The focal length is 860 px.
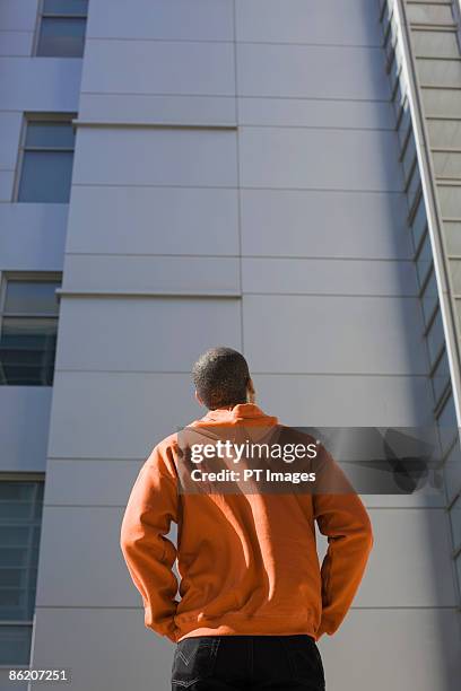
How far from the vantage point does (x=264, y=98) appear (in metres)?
12.7

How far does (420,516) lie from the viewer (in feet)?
31.5

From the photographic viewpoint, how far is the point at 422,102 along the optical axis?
38.4 feet

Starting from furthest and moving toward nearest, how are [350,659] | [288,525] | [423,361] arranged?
[423,361], [350,659], [288,525]

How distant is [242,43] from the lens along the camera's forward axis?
13.4 m

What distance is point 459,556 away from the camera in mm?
9227

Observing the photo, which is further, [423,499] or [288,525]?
[423,499]

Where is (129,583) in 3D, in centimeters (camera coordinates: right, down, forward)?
(-106, 249, 907)

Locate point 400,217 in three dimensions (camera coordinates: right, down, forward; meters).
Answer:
(2.31, -1.74, 11.75)

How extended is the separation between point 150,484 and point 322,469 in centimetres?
69

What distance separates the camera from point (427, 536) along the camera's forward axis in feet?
31.0

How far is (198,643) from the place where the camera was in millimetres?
3045

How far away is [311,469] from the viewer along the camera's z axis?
3455mm

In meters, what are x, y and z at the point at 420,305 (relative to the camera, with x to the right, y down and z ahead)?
(2.42, -0.51, 11.00)

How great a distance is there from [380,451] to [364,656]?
228cm

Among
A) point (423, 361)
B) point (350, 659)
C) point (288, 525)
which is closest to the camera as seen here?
point (288, 525)

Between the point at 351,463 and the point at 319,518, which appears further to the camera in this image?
the point at 351,463

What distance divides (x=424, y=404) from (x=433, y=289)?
1.41 metres

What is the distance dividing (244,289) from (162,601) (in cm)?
792

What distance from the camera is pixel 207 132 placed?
1241cm

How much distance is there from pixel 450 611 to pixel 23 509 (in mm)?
4882

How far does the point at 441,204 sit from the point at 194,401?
13.0 ft

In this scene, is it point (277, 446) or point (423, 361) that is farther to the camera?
point (423, 361)
